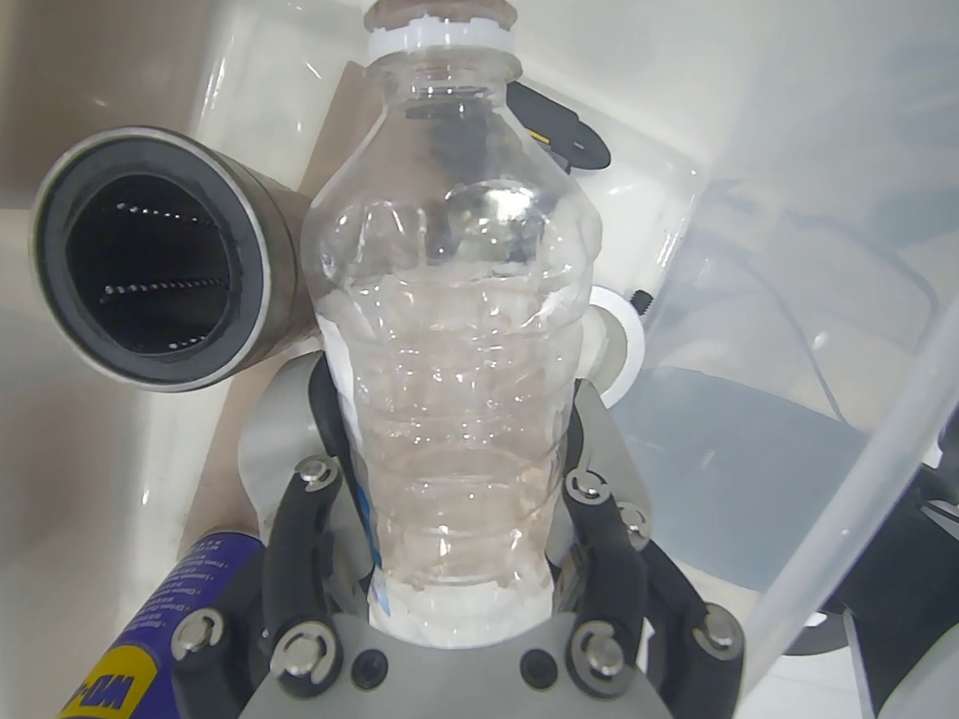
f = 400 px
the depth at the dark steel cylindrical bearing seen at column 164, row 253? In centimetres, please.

The camera is 9.0 centimeters from the dark steel cylindrical bearing seen at column 164, row 253.

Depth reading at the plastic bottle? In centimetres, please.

7.5 centimeters from the camera.

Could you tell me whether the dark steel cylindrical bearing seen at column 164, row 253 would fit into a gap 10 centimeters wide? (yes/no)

Yes.

